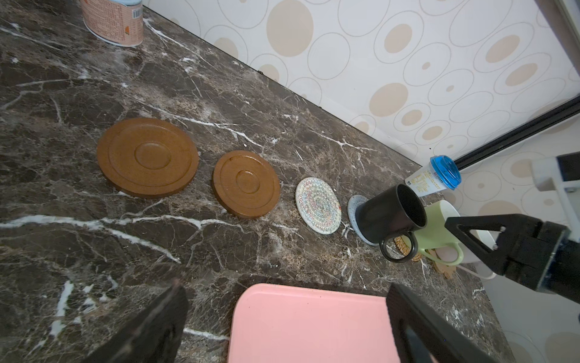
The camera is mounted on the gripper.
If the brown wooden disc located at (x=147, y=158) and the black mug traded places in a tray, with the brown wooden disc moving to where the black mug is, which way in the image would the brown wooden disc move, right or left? right
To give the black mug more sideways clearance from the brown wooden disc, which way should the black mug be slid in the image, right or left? right
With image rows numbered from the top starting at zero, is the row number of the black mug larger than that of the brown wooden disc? yes
